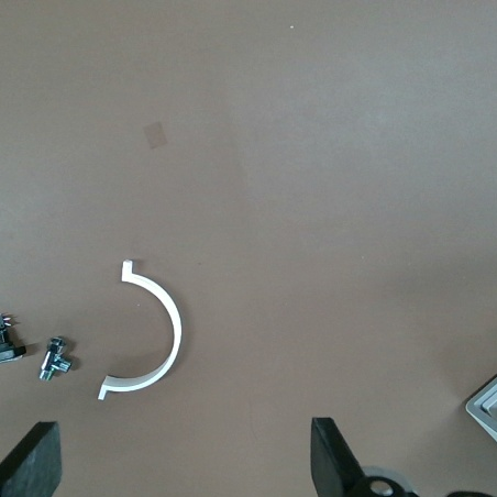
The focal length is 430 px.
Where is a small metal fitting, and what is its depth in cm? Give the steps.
Pixel: (53, 362)
Endpoints: (52, 376), (64, 341)
Apparent size = √((64 - 52)² + (376 - 341)²) = 37 px
Actual size ≈ 5.2 cm
Depth = focal length × actual size / apparent size = 430 × 5.2 / 37 = 60.4 cm
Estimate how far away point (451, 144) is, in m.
0.541
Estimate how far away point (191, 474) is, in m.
0.611
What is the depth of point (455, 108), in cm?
53.4
